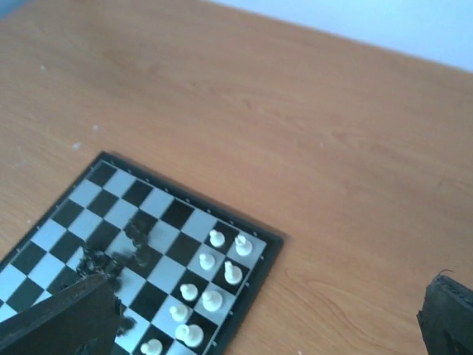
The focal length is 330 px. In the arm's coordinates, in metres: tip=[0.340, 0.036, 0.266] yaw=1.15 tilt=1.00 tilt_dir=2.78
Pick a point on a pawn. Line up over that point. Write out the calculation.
Pawn: pixel (153, 347)
Going straight down, the gripper lands at: (290, 349)
Offset right in the image ≈ -0.131 m
Offset up in the image ≈ -0.002 m
Image right, in the arm's axes = (cos(yaw), sin(yaw)) = (cos(1.15), sin(1.15)) = (0.408, 0.913)
Image up, in the arm's axes = (-sin(yaw), cos(yaw)) = (-0.913, 0.408)
Move = offset right × image right + offset up × image up = -0.131 × (0.408, 0.913) + (-0.002) × (-0.913, 0.408) = (-0.052, -0.120) m
Target = tip + move = (0.340, 0.036) + (-0.052, -0.120) = (0.288, -0.084) m
Length of the move = √((-0.052)² + (-0.120)²) = 0.131 m
Already lined up (within 0.02 m)? 0.131 ≥ 0.02, so no
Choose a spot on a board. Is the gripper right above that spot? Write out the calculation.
Board: pixel (114, 191)
Going straight down, the gripper lands at: (290, 349)
Offset right in the image ≈ -0.219 m
Offset up in the image ≈ 0.174 m
Image right, in the arm's axes = (cos(yaw), sin(yaw)) = (cos(1.15), sin(1.15)) = (0.408, 0.913)
Image up, in the arm's axes = (-sin(yaw), cos(yaw)) = (-0.913, 0.408)
Move = offset right × image right + offset up × image up = -0.219 × (0.408, 0.913) + 0.174 × (-0.913, 0.408) = (-0.248, -0.129) m
Target = tip + move = (0.340, 0.036) + (-0.248, -0.129) = (0.092, -0.093) m
Length of the move = √((-0.248)² + (-0.129)²) = 0.280 m
Lined up (within 0.02 m)? 0.280 ≥ 0.02, so no
